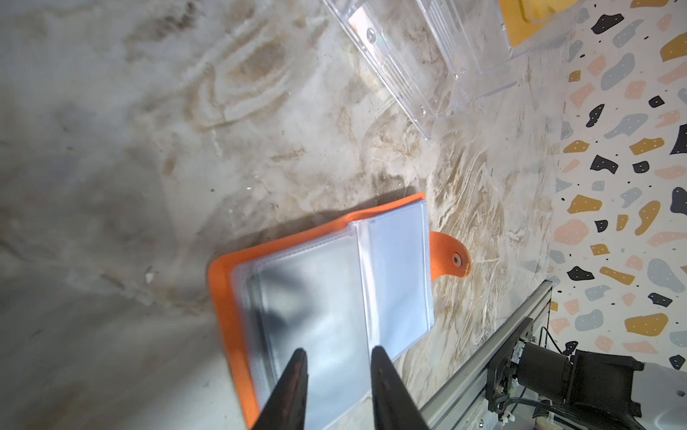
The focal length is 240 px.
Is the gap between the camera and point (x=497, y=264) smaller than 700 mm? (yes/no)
Yes.
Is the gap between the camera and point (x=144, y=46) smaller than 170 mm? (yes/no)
Yes.
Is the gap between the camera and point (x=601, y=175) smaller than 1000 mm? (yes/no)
Yes.
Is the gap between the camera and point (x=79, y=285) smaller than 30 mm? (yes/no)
No.
